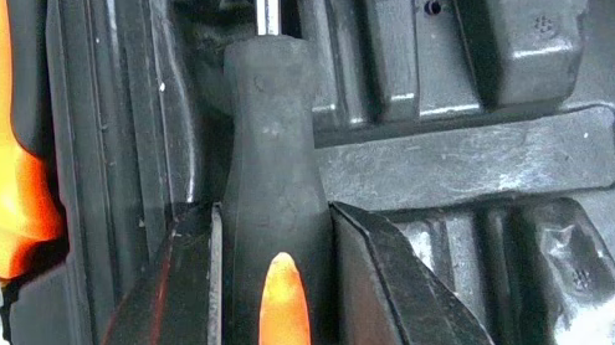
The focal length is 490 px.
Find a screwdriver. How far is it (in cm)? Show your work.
Position in the image: (272, 268)
Edges: (226, 188), (322, 187)
Apparent span = sqrt((322 - 226)**2 + (188 - 187)**2) = 96 px
True span ~ 1.7 cm
Depth = focal length * true span / apparent span = 490 * 1.7 / 96 = 8.7 cm
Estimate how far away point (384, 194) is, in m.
0.107
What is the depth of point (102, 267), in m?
0.094
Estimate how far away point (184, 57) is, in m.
0.099
